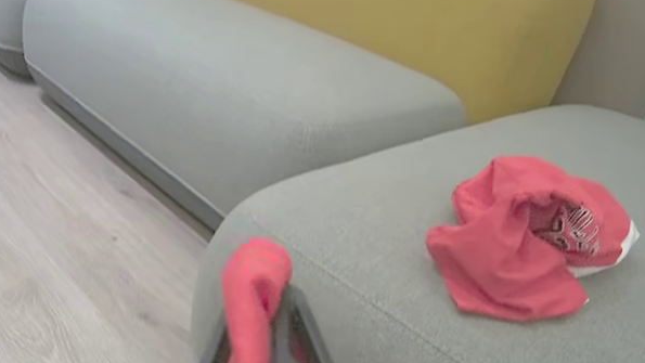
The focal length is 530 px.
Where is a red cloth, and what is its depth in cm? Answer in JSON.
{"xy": [541, 227], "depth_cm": 46.4}
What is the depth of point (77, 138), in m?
1.41
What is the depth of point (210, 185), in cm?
100.5
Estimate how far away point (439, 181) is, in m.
0.65
